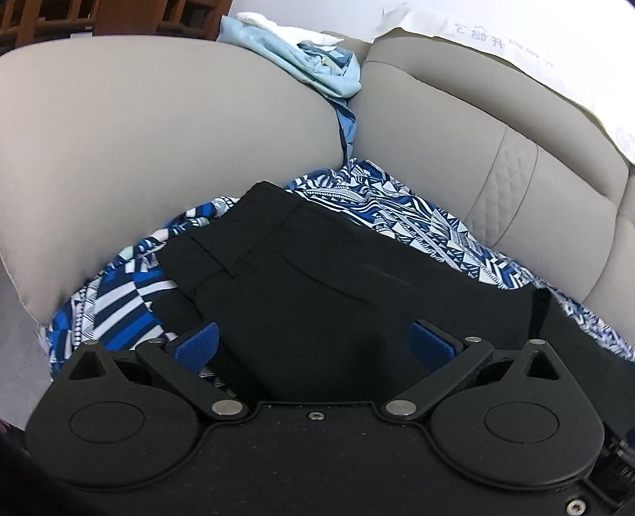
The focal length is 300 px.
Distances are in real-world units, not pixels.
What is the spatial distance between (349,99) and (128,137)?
496mm

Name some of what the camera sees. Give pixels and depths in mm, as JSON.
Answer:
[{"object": "blue-and-white patterned cloth", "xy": [118, 302], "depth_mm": 175}, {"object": "armrest", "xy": [158, 139], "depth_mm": 222}]

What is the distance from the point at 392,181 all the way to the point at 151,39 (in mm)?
484

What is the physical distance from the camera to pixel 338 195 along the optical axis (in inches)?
16.45

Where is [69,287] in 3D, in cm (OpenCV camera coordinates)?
(-17.7, 2.7, 15.8)

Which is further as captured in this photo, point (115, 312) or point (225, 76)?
point (225, 76)

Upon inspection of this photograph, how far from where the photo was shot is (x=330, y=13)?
0.770 meters

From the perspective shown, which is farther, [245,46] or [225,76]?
[245,46]

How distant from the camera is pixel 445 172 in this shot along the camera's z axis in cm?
52.2

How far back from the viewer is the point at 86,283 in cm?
17.2

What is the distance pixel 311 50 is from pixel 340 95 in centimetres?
19.9

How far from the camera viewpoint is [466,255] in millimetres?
381

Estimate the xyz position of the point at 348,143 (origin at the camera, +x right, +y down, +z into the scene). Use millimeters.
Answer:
(65, -206, 547)

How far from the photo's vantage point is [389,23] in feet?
1.744

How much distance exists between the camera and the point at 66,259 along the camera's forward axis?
15.5 centimetres

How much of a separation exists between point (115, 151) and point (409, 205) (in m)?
0.459

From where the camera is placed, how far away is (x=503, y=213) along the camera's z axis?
1.611 ft
